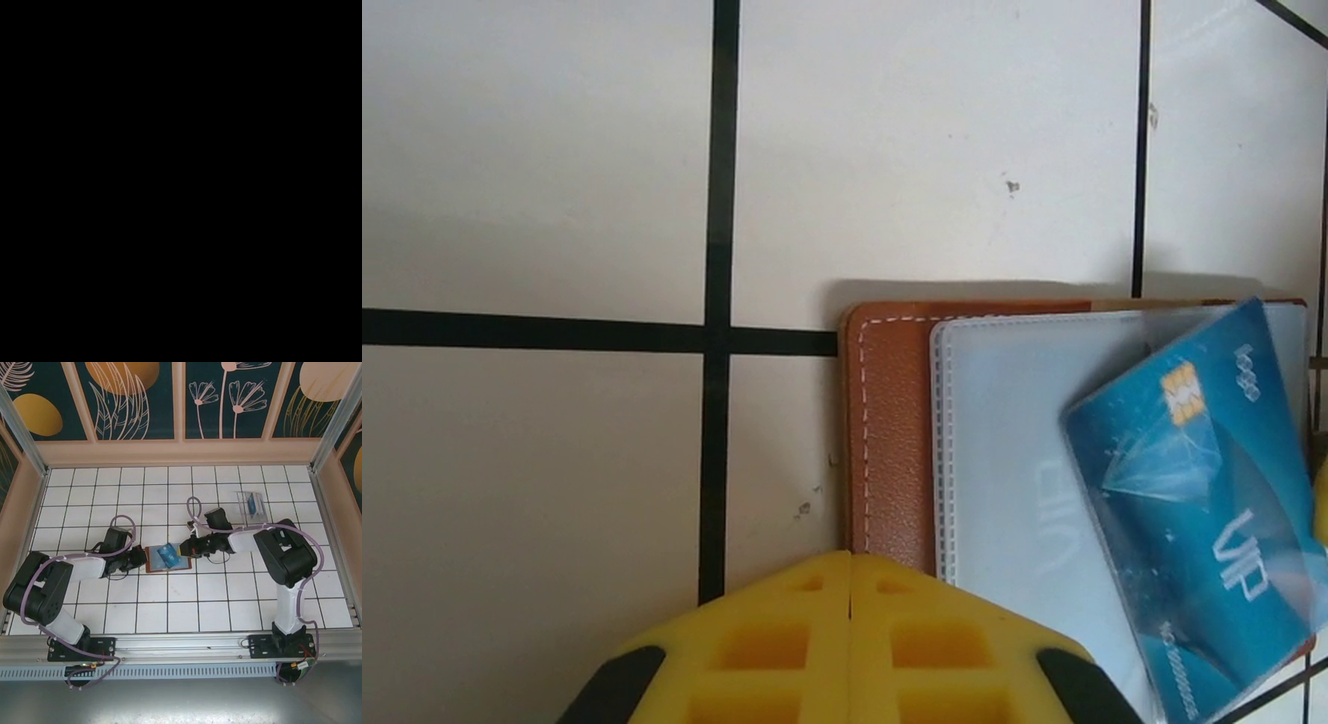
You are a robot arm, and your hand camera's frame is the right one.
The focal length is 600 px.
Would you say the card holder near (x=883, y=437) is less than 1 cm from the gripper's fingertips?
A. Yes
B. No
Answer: B
